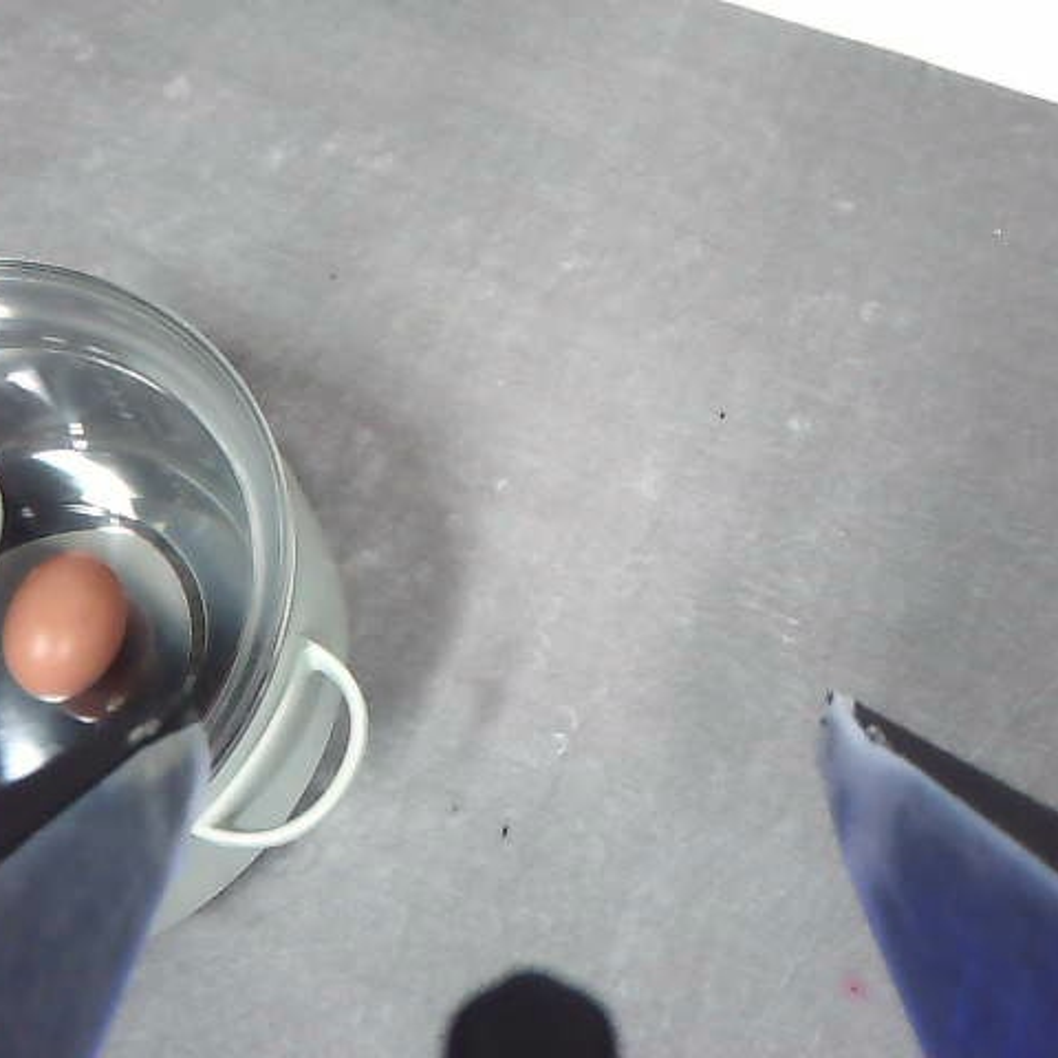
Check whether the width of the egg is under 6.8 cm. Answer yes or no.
yes
